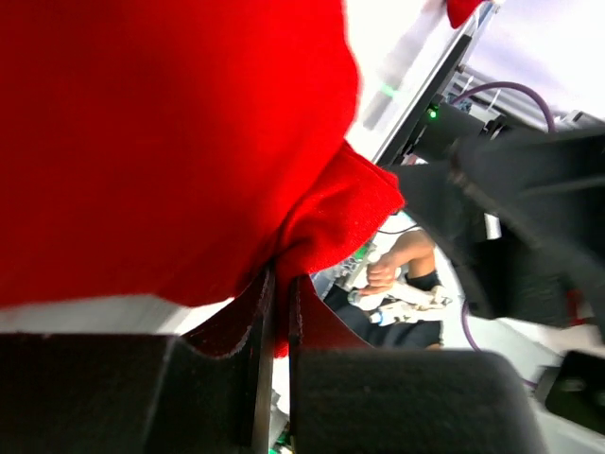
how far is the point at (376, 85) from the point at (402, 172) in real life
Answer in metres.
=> The point at (402, 172) and the point at (376, 85) are 0.048 m apart.
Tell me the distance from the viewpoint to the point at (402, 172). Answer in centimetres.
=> Looking through the camera, the point at (402, 172) is about 20.1 cm away.
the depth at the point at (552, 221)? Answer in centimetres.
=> The point at (552, 221) has a depth from the camera of 15.8 cm.
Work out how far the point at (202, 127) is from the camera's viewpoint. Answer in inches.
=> Looking through the camera, the point at (202, 127) is about 2.8 in away.
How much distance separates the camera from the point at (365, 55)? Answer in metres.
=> Measured from the camera, the point at (365, 55) is 0.147 m away.
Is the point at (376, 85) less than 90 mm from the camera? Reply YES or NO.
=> NO.
